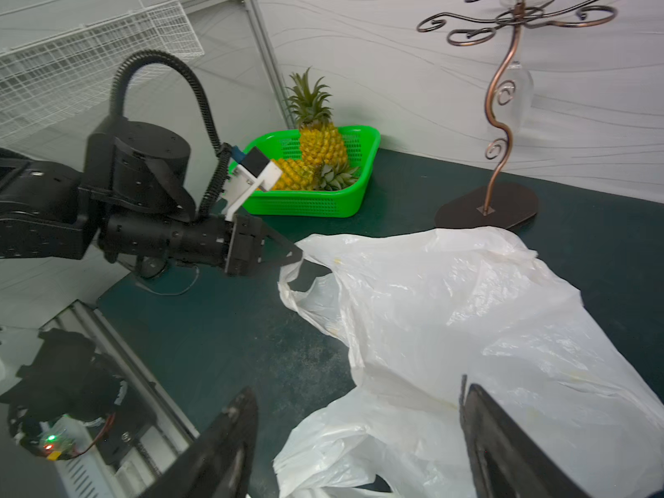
| pixel (663, 157) camera range | 43.6 centimetres. |
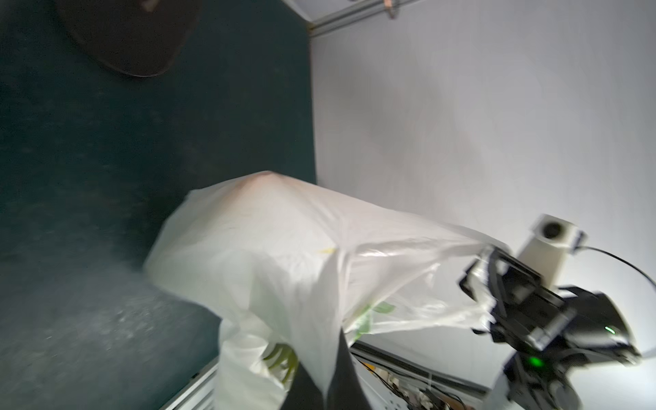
| pixel (543, 16) camera range | 48.0 centimetres. |
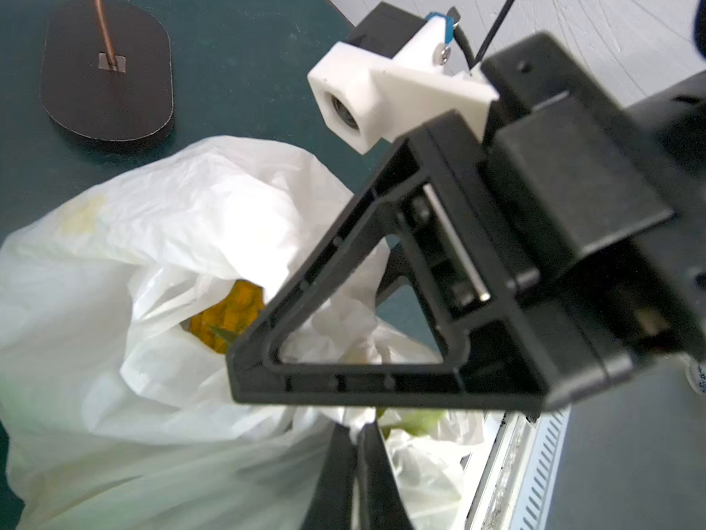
| pixel (600, 476) camera range | 41.2 centimetres. |
